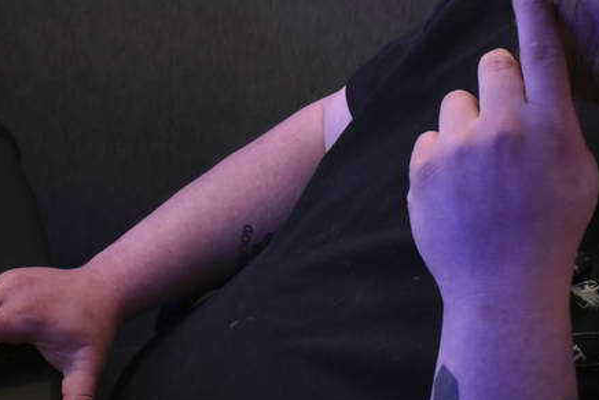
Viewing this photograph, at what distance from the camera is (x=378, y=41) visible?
1854 millimetres

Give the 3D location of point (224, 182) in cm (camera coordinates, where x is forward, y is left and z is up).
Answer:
(131, 9, 2)

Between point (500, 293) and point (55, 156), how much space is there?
1.22 meters

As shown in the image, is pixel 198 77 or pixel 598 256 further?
pixel 198 77

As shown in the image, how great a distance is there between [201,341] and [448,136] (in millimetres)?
382

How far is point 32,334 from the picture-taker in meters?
1.01

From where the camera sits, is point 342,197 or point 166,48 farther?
point 166,48

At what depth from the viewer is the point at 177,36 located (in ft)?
5.87

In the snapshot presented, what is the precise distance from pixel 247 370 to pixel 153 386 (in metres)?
0.13

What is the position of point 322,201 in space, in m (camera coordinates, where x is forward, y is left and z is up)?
(1.14, -0.02, 0.00)

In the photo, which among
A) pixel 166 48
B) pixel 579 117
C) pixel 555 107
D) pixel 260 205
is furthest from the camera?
pixel 166 48

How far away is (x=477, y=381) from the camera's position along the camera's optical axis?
83 cm

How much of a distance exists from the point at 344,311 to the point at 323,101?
381 millimetres

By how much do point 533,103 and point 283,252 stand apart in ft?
1.21

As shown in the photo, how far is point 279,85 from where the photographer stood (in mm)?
1868

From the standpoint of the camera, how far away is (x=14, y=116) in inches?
72.0

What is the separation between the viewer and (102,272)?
3.92ft

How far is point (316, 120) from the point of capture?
1.32 m

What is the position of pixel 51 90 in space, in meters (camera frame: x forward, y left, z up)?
(1.81, 0.43, 0.19)

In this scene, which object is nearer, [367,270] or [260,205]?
[367,270]

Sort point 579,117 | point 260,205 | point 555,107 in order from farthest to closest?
1. point 260,205
2. point 579,117
3. point 555,107

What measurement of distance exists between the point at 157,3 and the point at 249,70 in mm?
204

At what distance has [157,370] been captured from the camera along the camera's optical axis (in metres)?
1.14
